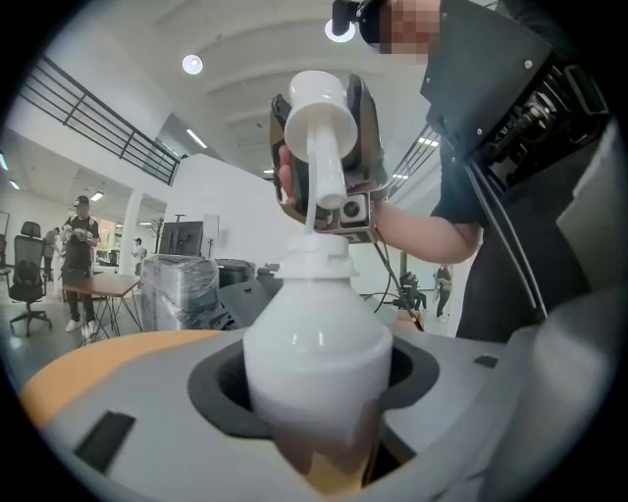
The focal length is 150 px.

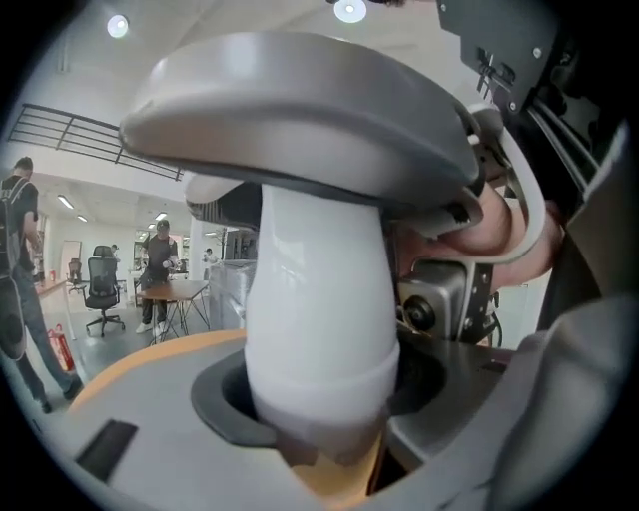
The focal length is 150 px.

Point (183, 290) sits 167 centimeters from the camera.
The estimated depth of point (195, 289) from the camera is 182 centimeters.
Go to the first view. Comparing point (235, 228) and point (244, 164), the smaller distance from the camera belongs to point (235, 228).
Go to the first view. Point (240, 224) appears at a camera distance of 336 centimeters.
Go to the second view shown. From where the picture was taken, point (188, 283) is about 209 centimeters away.
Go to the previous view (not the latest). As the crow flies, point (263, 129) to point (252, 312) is 807 centimeters.
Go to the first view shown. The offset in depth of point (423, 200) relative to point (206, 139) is -163 centimeters.
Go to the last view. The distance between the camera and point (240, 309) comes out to 153 centimeters.
